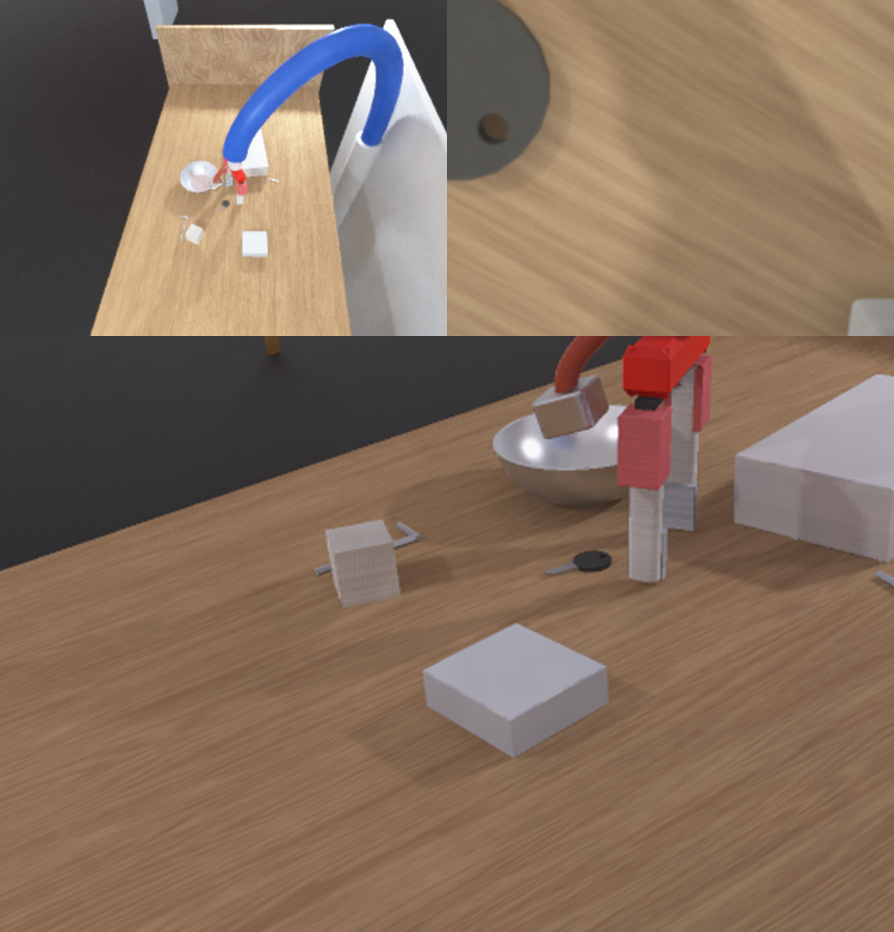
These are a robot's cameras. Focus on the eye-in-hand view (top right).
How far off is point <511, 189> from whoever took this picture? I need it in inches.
3.2in or so.
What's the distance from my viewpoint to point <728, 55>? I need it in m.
It's 0.078m away.
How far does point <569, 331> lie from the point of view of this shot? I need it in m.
Looks like 0.087m.
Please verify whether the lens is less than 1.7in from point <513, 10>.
no
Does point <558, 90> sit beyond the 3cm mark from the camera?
yes
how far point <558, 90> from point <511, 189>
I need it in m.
Approximately 0.015m.
